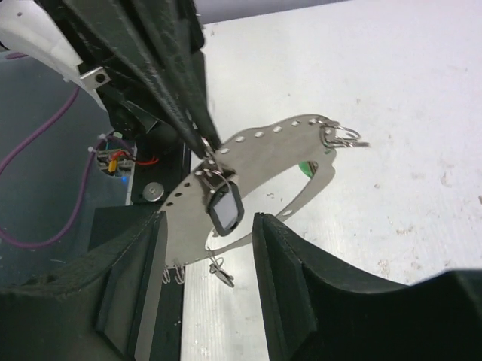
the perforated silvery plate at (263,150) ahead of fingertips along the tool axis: 35 mm
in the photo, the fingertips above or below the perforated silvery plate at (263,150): Below
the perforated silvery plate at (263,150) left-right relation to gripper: Right
